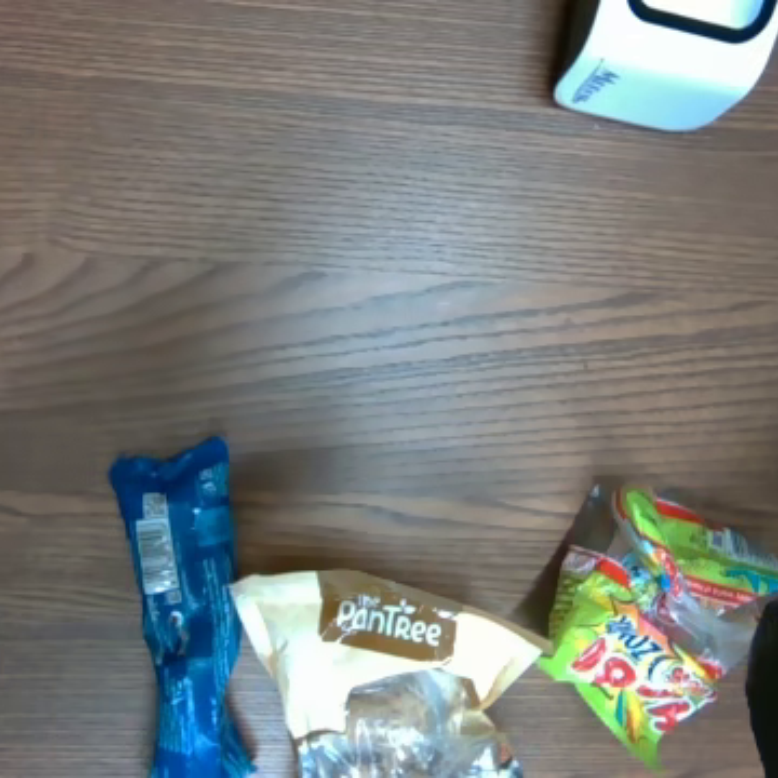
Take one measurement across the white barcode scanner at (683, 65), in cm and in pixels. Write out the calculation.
Real size ≈ 9.3 cm
Edge pixels: (565, 65), (763, 65)
Apparent size = 763 - 565 = 198 px
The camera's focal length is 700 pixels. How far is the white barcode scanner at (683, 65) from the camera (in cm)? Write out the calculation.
Distance = focal length · real size / apparent size = 700 · 9.3 / 198 = 32.9 cm
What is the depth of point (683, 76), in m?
0.34
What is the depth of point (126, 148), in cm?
35.8
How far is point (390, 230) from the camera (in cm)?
37.7
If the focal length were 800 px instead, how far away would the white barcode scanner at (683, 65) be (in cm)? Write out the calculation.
Distance = focal length · real size / apparent size = 800 · 9.3 / 198 = 37.6 cm
